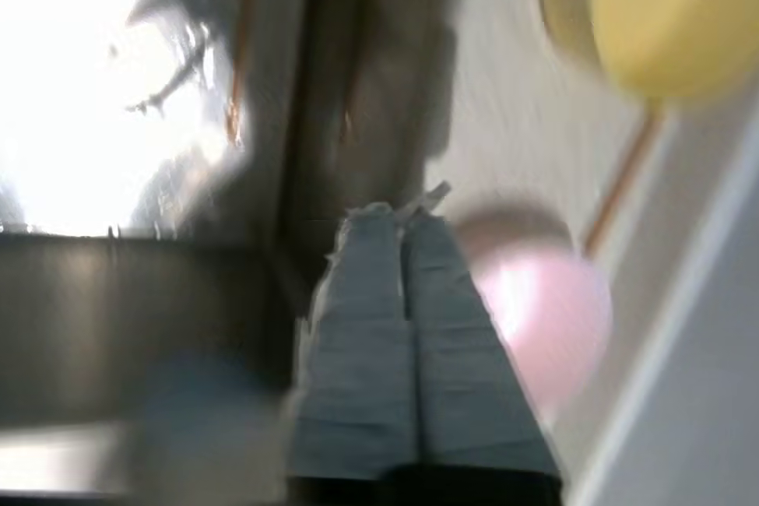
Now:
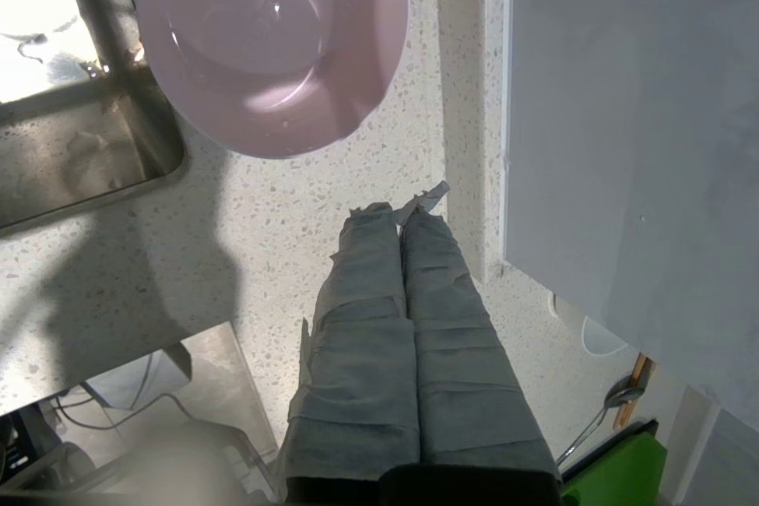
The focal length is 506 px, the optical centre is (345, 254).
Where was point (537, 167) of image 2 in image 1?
[648, 484]
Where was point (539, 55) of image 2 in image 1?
[684, 405]
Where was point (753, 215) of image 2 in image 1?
out of view
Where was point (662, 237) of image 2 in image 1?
out of view
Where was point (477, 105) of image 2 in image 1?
[610, 410]
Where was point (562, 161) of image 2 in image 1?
[678, 496]
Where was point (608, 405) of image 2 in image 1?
out of view
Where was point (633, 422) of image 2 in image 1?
out of view
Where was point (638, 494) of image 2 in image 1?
out of view
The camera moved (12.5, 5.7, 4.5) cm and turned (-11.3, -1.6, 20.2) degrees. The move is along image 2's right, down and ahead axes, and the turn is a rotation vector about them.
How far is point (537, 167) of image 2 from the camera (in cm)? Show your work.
Same point in image 1: (648, 484)
Lens distortion: small
Corrected for the turn = (648, 484) rotated by (11.3, 1.6, -20.2) degrees = (695, 263)
Parallax in x = 695 − 537 = 158 px
Pixels from centre = 695 − 345 = 350 px
Depth = (focal length × move right − pixels from centre × move ahead) / parallax = (506 × 12.5 − 350 × 4.5) / 158 = (6325 − 1575) / 158 = 4750 / 158 = 30.1 cm
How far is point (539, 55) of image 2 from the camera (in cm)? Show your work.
Same point in image 1: (684, 405)
Lens distortion: small
Corrected for the turn = (684, 405) rotated by (11.3, 1.6, -20.2) degrees = (714, 178)
Parallax in x = 714 − 539 = 175 px
Pixels from centre = 714 − 345 = 369 px
Depth = (focal length × move right − pixels from centre × move ahead) / parallax = (506 × 12.5 − 369 × 4.5) / 175 = (6325 − 1660.5) / 175 = 4664.5 / 175 = 26.7 cm
